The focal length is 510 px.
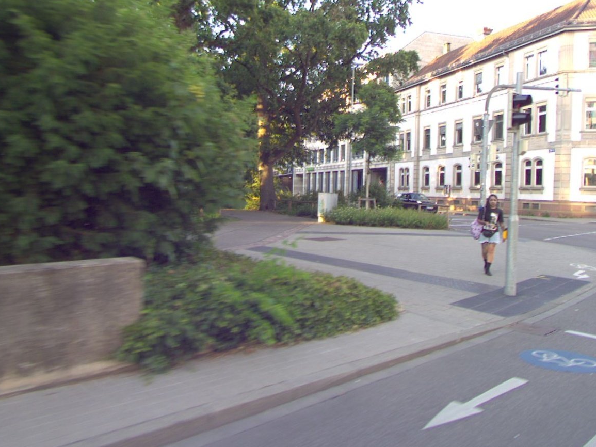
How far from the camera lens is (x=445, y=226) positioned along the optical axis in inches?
824

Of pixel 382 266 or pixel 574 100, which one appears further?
pixel 574 100

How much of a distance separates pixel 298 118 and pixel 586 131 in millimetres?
18826

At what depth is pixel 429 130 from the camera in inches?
1962

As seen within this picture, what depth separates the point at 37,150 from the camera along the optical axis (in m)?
4.32

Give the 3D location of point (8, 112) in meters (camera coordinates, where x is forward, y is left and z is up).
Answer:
(4.02, 2.32, 0.86)

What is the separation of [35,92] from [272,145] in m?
31.3

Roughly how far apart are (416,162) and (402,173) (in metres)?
3.32

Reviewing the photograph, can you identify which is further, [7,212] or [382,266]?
[382,266]

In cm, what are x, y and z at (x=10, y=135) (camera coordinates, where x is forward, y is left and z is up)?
(395, 226, 66)

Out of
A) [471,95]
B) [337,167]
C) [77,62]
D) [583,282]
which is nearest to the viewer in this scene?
[77,62]

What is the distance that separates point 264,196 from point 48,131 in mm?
31208

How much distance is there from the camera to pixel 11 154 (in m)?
4.15

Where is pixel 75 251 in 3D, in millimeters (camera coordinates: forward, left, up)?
(4727, 2076, -251)

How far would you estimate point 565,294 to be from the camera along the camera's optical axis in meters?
8.37

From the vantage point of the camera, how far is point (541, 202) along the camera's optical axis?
119 ft

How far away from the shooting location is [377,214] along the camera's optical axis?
2144 centimetres

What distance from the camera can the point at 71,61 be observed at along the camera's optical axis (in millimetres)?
4088

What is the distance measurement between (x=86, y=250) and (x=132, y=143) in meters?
1.08

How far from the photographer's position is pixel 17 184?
4376 mm

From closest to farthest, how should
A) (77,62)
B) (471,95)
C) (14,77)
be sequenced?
(14,77), (77,62), (471,95)

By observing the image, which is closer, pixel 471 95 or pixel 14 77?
pixel 14 77

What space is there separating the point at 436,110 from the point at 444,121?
1.63m
